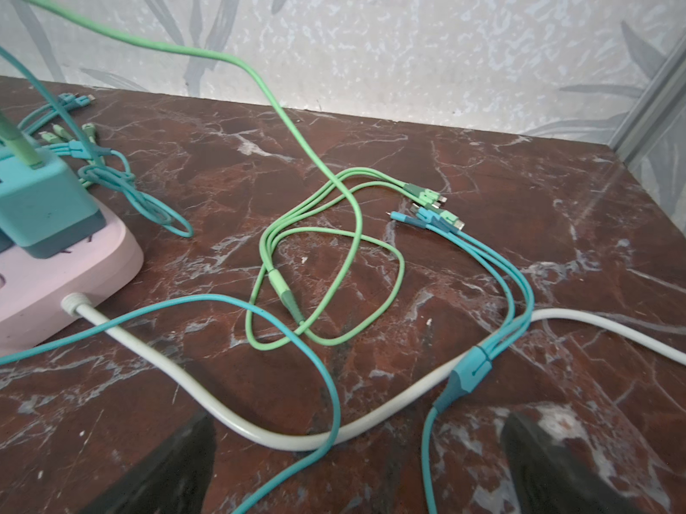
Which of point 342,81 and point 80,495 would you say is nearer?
point 80,495

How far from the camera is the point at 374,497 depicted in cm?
13.7

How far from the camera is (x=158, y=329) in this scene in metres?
0.188

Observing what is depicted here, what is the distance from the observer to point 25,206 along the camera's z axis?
160mm

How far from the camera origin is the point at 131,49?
1.346 feet

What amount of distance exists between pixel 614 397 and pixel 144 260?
0.326 meters

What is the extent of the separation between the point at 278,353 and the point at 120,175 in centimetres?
18.2

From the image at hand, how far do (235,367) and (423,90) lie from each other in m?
0.385

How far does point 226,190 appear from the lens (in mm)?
278

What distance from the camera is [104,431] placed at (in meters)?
0.153

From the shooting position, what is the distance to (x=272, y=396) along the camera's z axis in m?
0.165

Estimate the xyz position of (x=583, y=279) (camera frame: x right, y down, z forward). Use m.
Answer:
(0.194, 0.017, 0.224)

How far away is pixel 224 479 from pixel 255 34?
1.430 ft

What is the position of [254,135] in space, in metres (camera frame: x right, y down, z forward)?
(-0.102, -0.132, 0.343)

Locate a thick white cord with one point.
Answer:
(265, 437)

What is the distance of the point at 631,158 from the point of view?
0.371 m

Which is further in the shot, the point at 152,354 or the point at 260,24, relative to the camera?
the point at 260,24

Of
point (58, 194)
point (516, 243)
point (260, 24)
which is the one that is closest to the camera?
point (58, 194)
